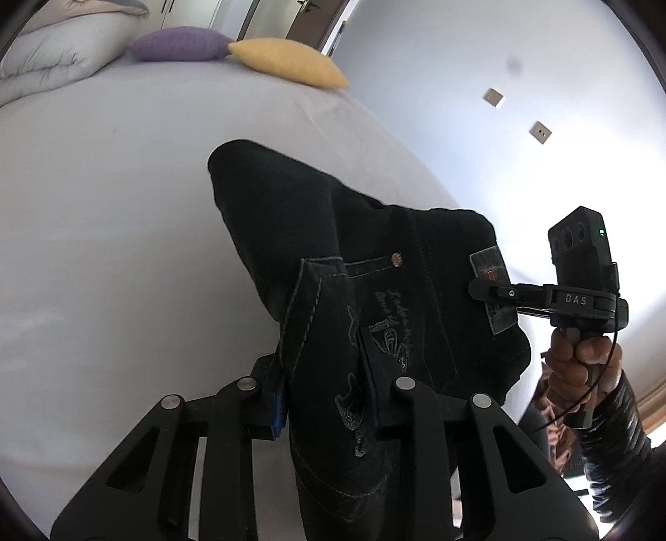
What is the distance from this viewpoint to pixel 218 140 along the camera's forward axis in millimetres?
314

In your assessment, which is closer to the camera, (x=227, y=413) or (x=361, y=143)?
(x=227, y=413)

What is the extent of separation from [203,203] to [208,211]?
0.50 inches

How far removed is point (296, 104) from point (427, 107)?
1618mm

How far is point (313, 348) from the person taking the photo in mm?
90

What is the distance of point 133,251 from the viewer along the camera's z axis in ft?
0.59

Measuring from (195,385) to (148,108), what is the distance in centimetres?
44.6

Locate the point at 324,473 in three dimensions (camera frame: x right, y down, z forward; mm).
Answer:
(-2, 74, 73)

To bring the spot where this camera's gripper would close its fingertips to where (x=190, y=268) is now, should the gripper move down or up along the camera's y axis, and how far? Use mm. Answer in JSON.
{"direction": "up", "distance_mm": 37}

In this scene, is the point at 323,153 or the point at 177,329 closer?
the point at 177,329

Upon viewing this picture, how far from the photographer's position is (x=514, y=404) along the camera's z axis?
0.899ft

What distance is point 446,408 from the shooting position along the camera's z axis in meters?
0.07

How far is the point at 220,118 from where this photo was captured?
35.3cm

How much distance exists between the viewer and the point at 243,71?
1.842 feet

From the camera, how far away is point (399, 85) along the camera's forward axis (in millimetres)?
1753

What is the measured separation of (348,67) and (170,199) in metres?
2.98

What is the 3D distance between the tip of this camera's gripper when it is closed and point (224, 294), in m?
0.11

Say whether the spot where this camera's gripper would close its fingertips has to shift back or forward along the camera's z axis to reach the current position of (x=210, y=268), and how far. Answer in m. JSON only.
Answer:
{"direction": "forward", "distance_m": 0.079}

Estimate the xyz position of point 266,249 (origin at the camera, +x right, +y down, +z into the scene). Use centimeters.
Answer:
(-2.4, -0.8, 9.7)

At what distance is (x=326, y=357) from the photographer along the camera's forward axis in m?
0.09

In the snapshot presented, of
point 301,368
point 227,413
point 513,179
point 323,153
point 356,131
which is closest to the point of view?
point 227,413

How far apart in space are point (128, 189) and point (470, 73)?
2.09m

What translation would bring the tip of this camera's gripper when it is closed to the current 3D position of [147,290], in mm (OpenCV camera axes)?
(-146, -19, 39)

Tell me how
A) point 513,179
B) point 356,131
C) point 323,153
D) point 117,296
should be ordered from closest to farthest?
point 117,296
point 323,153
point 356,131
point 513,179

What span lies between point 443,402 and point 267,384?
0.197 ft

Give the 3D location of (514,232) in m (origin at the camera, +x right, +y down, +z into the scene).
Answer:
(1.137, -0.240, 1.279)

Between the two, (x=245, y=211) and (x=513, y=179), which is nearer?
(x=245, y=211)
